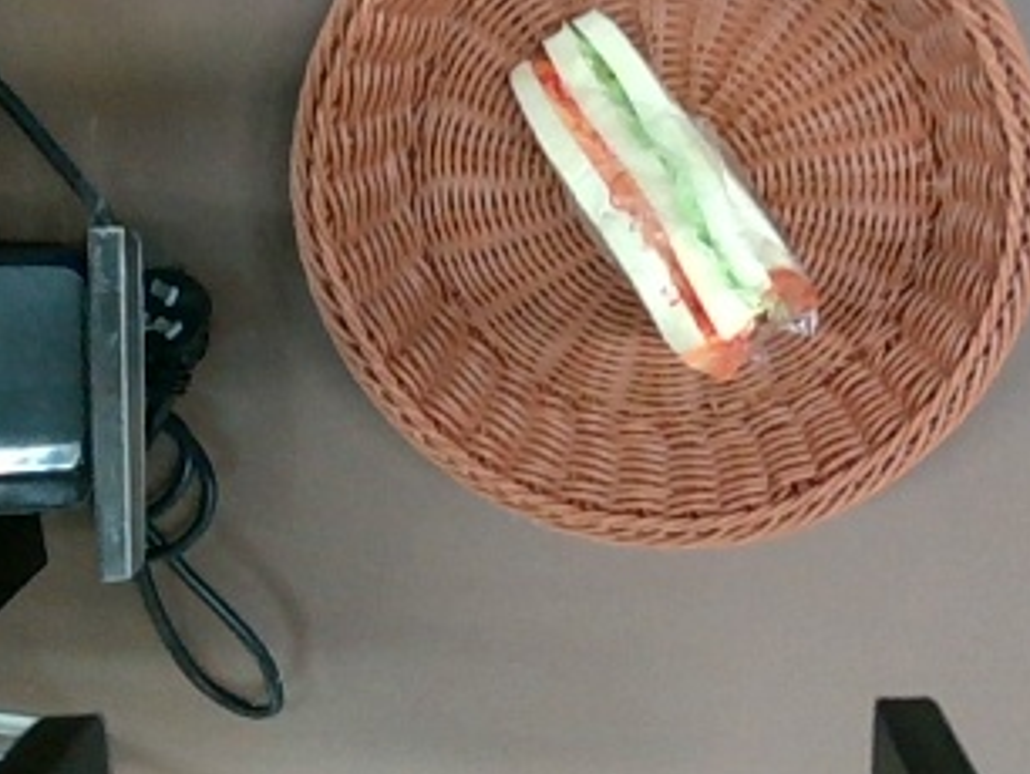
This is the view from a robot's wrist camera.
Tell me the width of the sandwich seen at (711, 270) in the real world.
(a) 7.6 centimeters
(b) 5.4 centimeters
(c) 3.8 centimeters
(b)
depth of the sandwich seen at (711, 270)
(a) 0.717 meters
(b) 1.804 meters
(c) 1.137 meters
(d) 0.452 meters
(d)
